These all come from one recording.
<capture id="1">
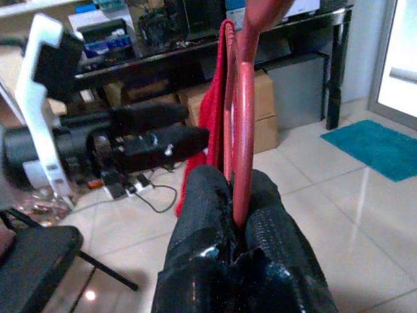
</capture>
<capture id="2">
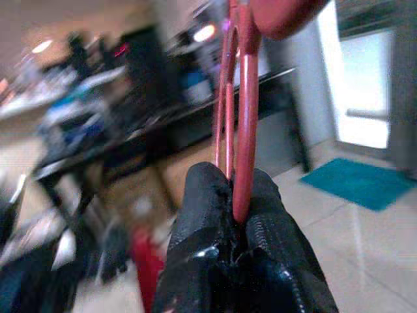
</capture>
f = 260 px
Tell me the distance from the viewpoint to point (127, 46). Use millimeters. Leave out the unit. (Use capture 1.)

1338

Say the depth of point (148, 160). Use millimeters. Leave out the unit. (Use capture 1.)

197

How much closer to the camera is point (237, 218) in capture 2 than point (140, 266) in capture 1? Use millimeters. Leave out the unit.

934

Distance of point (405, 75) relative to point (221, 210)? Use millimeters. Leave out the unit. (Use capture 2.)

1222

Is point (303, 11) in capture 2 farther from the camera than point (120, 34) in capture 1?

nope

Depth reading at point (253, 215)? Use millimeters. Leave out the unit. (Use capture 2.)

65

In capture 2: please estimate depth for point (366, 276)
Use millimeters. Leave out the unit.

925

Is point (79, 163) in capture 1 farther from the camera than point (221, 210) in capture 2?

yep

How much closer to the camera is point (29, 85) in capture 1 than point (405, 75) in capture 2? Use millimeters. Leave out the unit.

830

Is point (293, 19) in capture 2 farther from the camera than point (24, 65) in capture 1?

nope

